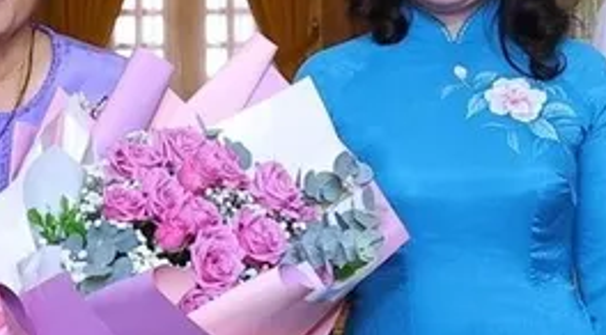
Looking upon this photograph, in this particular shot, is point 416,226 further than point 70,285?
Yes

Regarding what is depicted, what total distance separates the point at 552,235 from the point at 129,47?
24.3ft

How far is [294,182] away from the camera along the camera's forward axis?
165 centimetres

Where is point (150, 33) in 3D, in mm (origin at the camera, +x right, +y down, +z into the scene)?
(-827, -727, 9362)

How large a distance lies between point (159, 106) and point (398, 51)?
0.42 metres

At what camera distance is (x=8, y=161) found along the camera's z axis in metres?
1.91

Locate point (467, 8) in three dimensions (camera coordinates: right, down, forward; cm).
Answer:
(20, -19, 209)

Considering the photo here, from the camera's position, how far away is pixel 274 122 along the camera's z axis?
67.4 inches

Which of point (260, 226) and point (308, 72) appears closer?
point (260, 226)

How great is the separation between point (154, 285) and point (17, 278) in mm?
161

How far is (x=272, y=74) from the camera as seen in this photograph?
1.82 metres

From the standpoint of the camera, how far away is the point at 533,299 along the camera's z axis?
6.63 ft

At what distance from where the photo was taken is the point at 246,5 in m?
9.33

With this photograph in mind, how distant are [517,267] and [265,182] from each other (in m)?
0.50

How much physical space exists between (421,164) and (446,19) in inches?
8.1

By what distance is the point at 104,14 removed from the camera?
8.76 meters

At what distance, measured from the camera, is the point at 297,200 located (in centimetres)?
163

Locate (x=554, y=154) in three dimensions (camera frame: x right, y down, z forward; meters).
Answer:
(0.29, -0.01, 2.02)

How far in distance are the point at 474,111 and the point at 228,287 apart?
0.56 m

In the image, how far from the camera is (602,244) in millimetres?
2071
